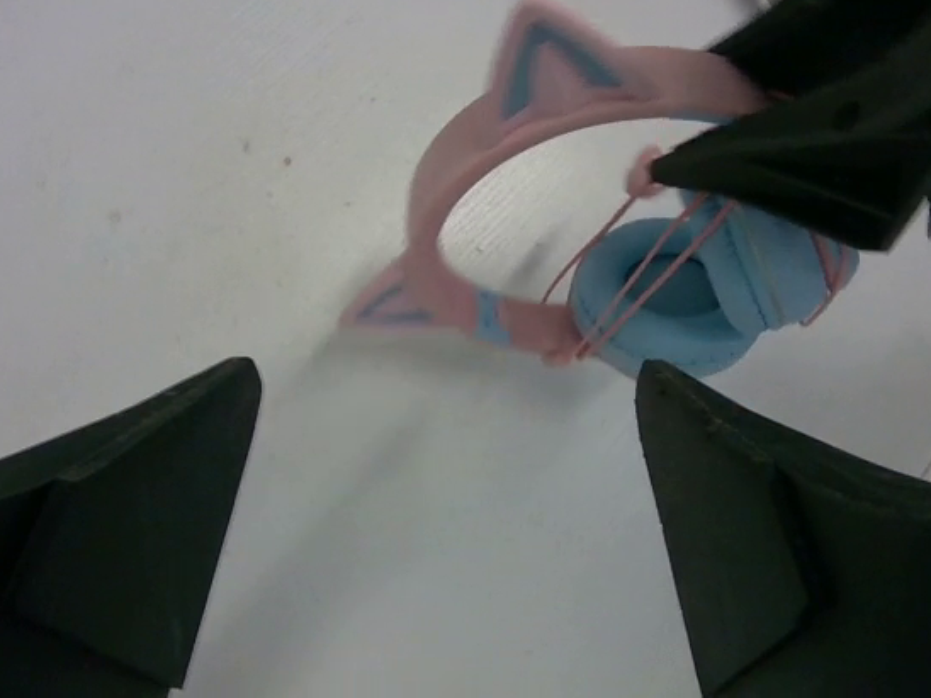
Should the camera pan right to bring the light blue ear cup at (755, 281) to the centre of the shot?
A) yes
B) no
A
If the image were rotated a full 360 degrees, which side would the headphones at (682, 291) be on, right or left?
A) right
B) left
A
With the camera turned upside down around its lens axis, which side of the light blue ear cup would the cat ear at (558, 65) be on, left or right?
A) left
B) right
B
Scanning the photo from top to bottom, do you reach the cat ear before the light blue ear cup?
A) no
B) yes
B
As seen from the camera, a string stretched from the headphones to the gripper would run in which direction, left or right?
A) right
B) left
B
